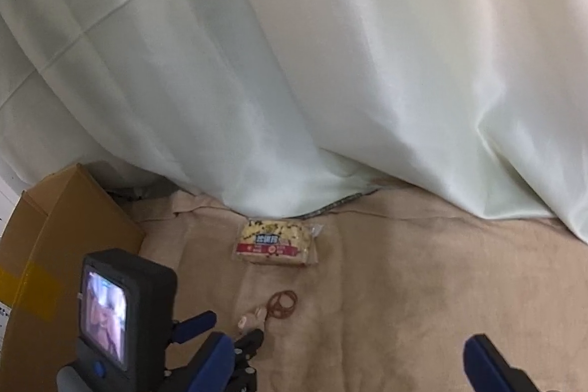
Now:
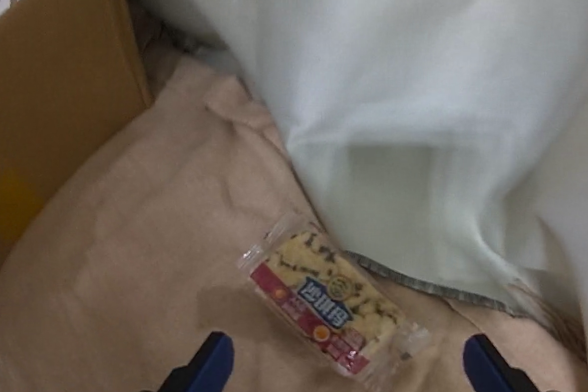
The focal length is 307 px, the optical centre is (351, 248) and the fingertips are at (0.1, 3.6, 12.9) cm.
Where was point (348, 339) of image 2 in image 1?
[282, 244]
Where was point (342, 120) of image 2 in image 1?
[238, 174]
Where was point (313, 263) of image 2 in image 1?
[255, 229]
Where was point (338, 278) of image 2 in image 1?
[267, 227]
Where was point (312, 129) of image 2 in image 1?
[230, 187]
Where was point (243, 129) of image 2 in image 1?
[199, 210]
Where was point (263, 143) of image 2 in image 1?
[213, 209]
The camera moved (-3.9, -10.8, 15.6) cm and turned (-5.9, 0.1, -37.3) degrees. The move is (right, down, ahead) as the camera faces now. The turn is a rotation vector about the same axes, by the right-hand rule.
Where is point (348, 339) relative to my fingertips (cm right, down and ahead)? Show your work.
In image 1: (282, 244)
Lens distortion: small
Without the rotation = (282, 244) rotated by (5.9, -0.1, 37.3) degrees = (307, 173)
Parallax in y = 173 - 339 = -166 px
Pixels from centre = 173 - 248 = -75 px
Depth = (focal length × move down - pixels from centre × move ahead) / parallax = (307 × (-10.8) - (-75) × 15.6) / (-166) = (-3315.6 - (-1170)) / (-166) = -2145.6 / (-166) = 12.9 cm
Right of the camera = (x - centre x) × depth / focal length = (348 - 351) × 12.9 / 307 = -0.1 cm
Down from the camera = (y - centre y) × depth / focal length = (339 - 248) × 12.9 / 307 = 3.8 cm
From the fingertips = (right, down, depth) - fingertips = (-0.1, 3.8, 12.9) - (0.1, 3.6, 12.9) = (-0.2, 0.2, 0.0) cm
Would the fingertips close on that exact spot? yes
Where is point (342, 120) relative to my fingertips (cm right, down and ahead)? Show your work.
In image 1: (238, 174)
Lens distortion: too large to triangulate
Depth ≈ 16.6 cm
Right of the camera ≈ -0.5 cm
Down from the camera ≈ -7.4 cm
From the fingertips = (right, down, depth) - fingertips = (-0.5, -7.4, 16.6) - (0.1, 3.6, 12.9) = (-0.6, -11.0, 3.7) cm
Would the fingertips close on that exact spot? no
